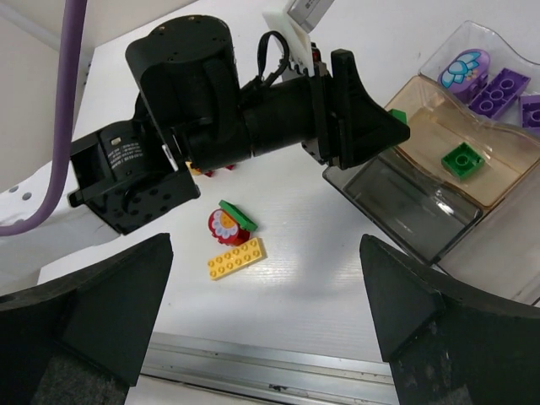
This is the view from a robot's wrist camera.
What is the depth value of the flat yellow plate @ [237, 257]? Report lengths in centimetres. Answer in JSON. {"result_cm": 49.3}
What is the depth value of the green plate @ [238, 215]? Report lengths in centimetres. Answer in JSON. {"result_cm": 48.6}
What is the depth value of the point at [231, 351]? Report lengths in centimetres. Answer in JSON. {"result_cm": 47.2}
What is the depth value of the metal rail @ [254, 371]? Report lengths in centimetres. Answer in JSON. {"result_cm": 45.1}
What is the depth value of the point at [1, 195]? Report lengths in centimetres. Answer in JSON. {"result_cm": 24.0}
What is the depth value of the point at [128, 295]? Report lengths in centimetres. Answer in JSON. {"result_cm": 10.8}
